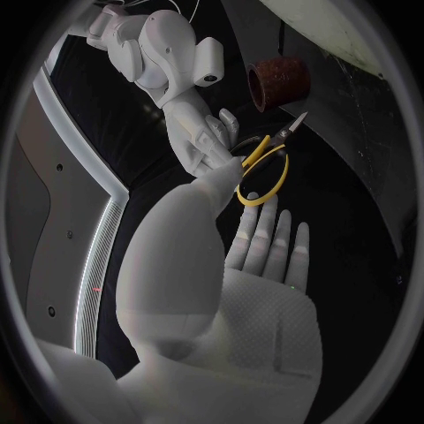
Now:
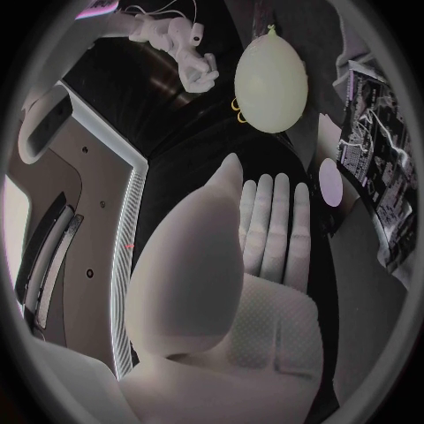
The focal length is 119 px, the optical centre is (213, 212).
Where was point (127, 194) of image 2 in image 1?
[101, 226]
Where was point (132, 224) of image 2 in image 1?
[102, 263]
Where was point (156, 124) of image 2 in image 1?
[138, 150]
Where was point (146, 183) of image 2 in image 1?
[123, 216]
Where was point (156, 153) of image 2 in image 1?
[139, 182]
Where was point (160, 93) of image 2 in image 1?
[144, 113]
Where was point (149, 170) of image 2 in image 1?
[129, 201]
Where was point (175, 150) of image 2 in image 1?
[156, 182]
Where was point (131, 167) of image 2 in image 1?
[108, 195]
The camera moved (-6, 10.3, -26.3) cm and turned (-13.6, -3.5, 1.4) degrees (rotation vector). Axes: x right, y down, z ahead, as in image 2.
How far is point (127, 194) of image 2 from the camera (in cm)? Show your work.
Same point in image 1: (101, 226)
Lens distortion: too large to triangulate
Estimated depth ~ 127.9 cm
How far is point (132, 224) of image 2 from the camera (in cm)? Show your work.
Same point in image 1: (102, 263)
Lens distortion: too large to triangulate
Estimated depth ~ 125.5 cm
